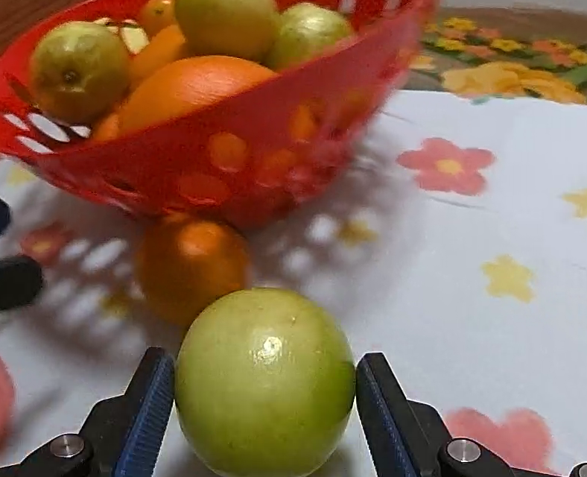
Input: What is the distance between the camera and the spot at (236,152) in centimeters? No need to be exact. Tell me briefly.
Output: 14 centimetres, roughly.
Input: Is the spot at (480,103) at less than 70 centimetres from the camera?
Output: Yes.
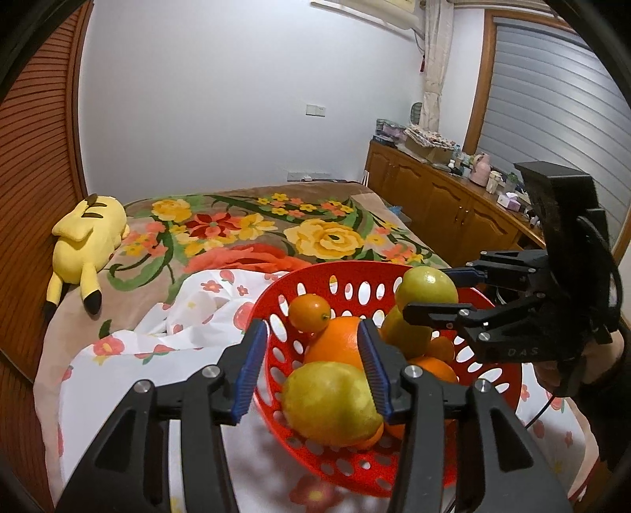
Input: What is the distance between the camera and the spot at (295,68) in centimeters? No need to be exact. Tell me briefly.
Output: 140 centimetres, roughly.
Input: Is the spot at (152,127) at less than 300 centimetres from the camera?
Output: Yes.
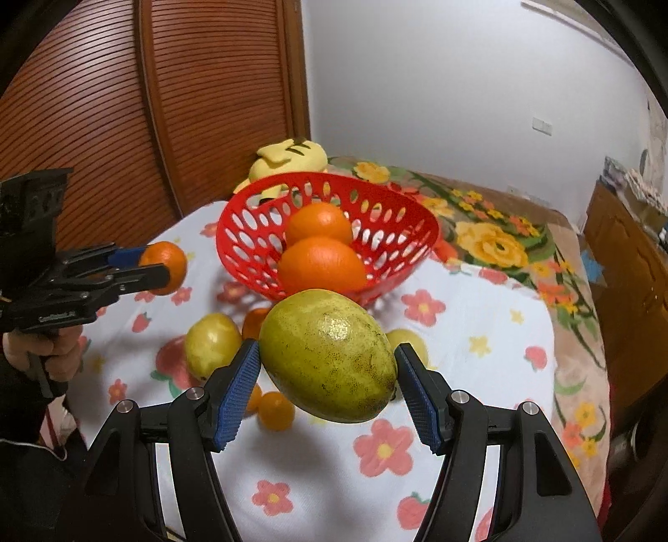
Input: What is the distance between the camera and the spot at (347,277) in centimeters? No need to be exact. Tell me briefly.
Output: 24 centimetres, roughly.
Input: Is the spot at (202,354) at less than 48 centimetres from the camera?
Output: Yes.
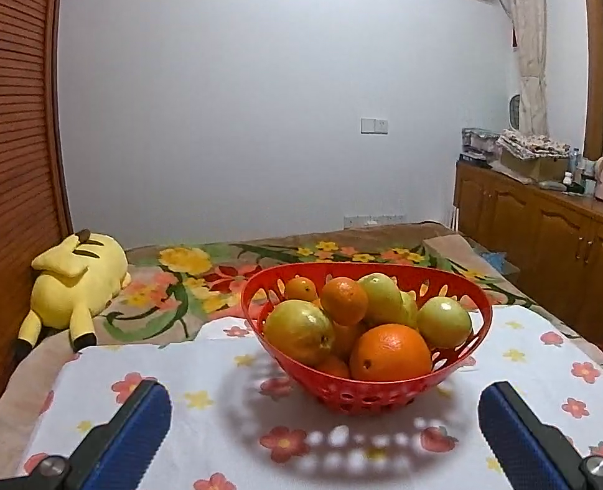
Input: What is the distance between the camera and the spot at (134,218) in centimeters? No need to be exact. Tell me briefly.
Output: 212 centimetres, roughly.
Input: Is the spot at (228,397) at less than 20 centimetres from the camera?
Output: No.
